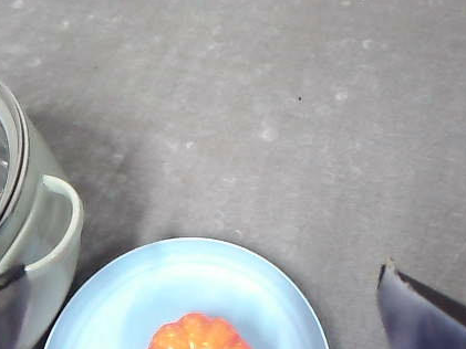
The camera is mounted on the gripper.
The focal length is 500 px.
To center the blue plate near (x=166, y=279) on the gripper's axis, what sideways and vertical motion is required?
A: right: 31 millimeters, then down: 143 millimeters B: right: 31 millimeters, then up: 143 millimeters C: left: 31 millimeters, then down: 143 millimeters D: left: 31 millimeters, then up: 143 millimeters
C
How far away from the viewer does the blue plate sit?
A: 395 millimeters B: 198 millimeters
A
